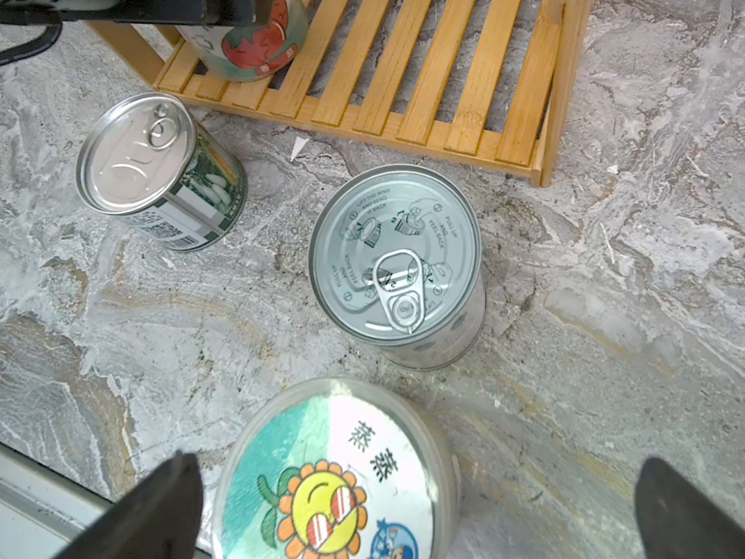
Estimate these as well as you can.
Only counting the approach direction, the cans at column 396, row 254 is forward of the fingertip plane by 108 mm.
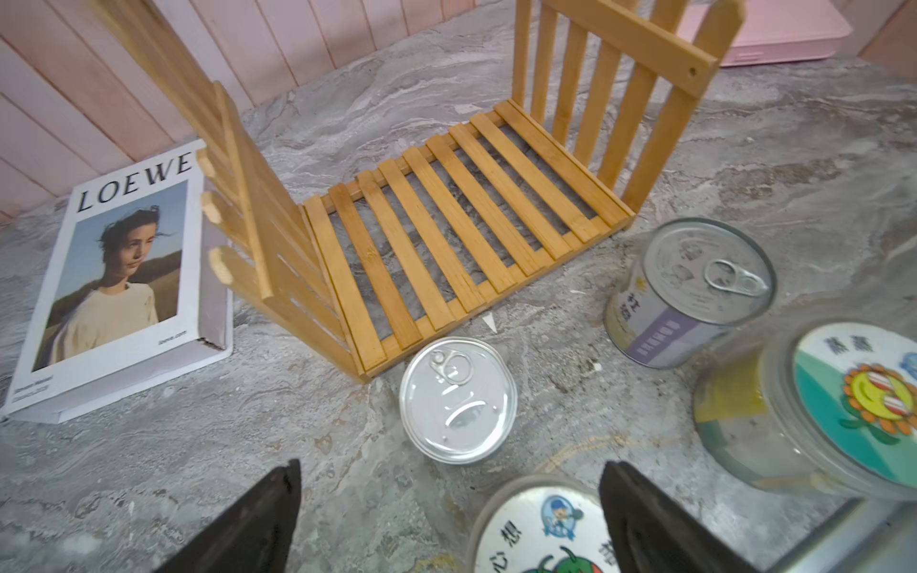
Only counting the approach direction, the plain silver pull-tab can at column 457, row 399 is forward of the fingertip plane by 93 mm.
